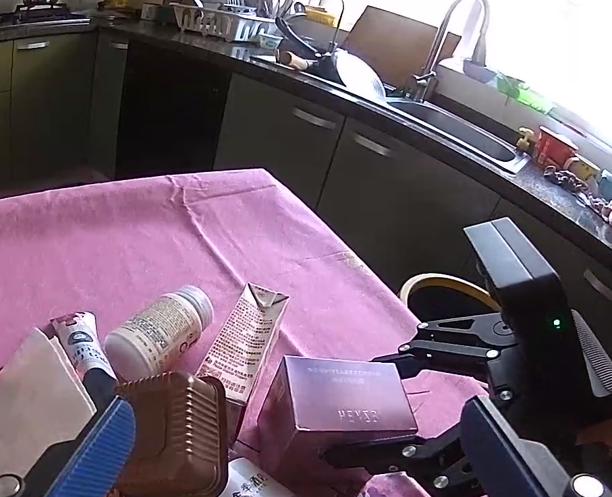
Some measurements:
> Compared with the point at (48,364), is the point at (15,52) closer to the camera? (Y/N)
N
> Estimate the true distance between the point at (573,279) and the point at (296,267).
65.3 cm
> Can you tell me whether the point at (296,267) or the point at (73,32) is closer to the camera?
The point at (296,267)
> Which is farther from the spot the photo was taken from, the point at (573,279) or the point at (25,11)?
The point at (25,11)
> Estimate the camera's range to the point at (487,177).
81.7 cm
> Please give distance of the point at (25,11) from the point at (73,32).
32.7 cm
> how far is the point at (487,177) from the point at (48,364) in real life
84.9 cm
